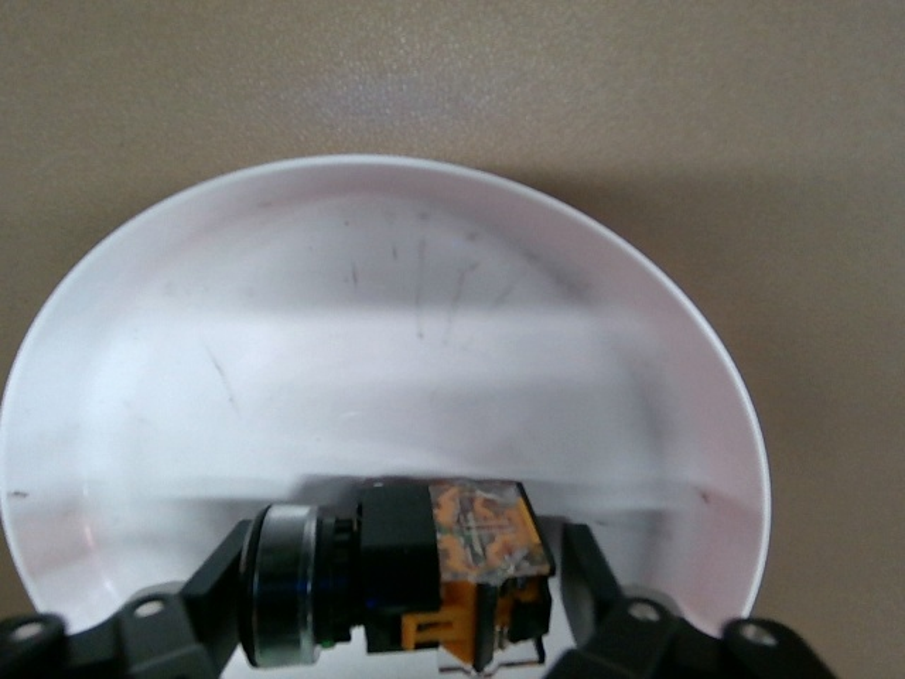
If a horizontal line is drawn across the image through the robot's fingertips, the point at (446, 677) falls below it.
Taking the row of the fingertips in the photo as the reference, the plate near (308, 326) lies above it.
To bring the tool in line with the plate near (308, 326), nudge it left.
